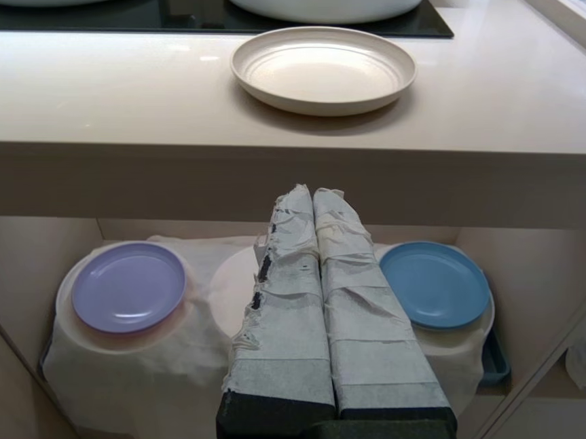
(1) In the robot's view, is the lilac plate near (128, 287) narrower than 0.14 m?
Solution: No
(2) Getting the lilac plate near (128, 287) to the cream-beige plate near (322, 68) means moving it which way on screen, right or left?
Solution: Right
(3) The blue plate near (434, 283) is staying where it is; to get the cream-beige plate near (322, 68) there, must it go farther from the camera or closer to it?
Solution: Farther
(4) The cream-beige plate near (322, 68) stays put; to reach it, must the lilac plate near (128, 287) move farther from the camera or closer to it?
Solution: Closer
